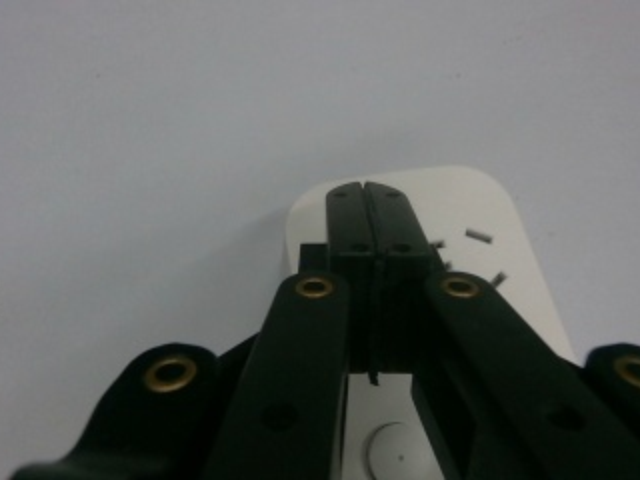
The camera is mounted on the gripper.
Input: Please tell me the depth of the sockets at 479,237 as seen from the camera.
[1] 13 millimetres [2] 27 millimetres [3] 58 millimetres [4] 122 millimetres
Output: 4
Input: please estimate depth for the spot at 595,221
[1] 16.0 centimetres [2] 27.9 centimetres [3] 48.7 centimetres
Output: 1
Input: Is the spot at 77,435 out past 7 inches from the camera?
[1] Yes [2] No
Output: 2
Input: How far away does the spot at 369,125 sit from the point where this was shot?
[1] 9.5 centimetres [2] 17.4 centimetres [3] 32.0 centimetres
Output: 2
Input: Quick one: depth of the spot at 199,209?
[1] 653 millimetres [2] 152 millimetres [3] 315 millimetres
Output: 2
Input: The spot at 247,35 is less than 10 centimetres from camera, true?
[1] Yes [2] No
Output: 2
